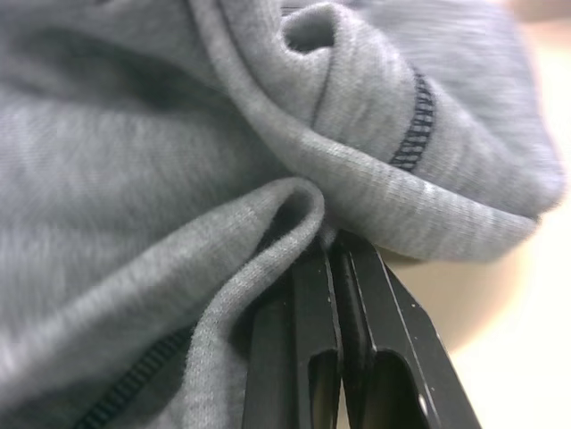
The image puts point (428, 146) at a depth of 0.077 meters.
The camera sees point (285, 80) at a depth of 0.064 meters.
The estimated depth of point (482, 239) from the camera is 0.086 meters.
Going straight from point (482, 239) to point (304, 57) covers 0.061 meters.
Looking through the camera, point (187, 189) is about 0.074 meters away.
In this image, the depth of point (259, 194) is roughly 0.072 meters.
